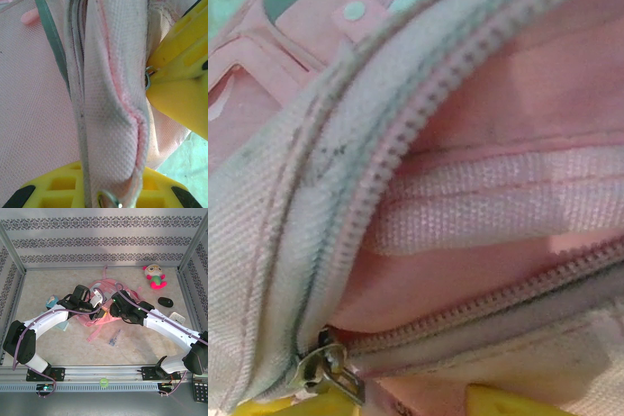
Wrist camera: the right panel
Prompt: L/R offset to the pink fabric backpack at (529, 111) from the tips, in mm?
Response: right 18 mm

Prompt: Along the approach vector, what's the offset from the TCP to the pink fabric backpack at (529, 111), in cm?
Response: 0.8 cm

